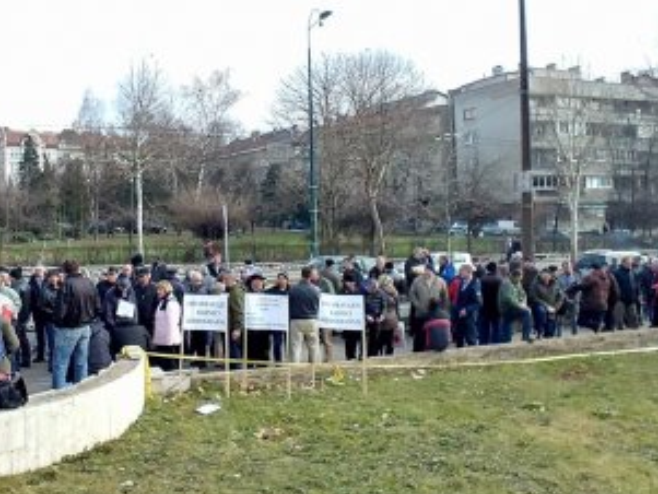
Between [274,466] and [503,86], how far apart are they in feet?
237

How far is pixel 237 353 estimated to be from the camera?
47.2ft

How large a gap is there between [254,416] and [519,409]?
10.2 feet

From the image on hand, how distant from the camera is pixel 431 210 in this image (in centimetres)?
5789

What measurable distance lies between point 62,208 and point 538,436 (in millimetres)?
51273

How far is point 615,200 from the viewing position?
70704 millimetres

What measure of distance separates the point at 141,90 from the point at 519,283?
41872 mm

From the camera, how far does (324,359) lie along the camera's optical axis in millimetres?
14772

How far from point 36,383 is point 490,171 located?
56.0 meters

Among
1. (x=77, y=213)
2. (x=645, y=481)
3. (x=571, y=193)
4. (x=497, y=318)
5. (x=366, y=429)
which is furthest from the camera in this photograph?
(x=77, y=213)

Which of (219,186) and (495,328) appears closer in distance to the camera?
(495,328)

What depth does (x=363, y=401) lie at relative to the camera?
11.3 m

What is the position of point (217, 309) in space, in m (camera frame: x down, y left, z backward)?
(0.82, 1.49, -12.04)

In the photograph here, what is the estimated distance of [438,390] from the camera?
12.3 meters

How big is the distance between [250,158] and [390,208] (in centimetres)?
2536

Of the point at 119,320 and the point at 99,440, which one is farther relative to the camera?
the point at 119,320

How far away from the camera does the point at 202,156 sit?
5737cm

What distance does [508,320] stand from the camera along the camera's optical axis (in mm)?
16870

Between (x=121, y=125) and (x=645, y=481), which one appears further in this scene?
(x=121, y=125)

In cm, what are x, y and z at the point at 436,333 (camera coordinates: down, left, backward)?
(139, -172, -1512)

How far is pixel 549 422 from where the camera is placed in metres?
10.3

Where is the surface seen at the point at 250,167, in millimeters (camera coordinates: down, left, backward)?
(-6366, 6306, -72130)

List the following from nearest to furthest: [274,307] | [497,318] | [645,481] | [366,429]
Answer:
[645,481] < [366,429] < [274,307] < [497,318]
